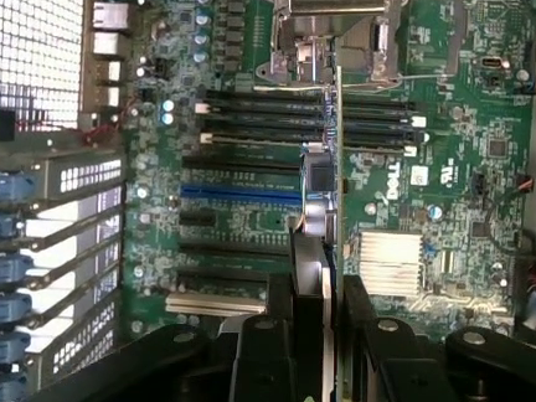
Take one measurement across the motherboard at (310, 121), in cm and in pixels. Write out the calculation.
Actual size ≈ 28.6 cm
Endpoints: (124, 120), (530, 123)
Size in pixels = √((530 - 124)² + (123 - 120)²) = 406 px
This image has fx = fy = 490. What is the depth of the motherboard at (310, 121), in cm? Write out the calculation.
Depth = focal length · actual size / size in pixels = 490 · 28.6 / 406 = 34.5 cm
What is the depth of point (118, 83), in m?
0.343
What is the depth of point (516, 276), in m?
0.339
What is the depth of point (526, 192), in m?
0.325
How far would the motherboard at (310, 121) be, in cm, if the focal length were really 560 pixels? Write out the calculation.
Depth = focal length · actual size / size in pixels = 560 · 28.6 / 406 = 39.4 cm
